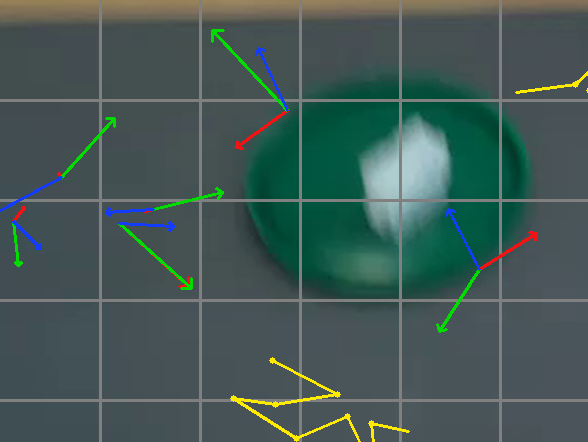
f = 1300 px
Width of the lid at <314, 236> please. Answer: 8.9 centimetres
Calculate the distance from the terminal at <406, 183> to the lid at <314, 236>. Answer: 3.5 centimetres
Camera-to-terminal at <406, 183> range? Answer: 39.1 centimetres
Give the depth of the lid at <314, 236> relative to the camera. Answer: 40.4 centimetres
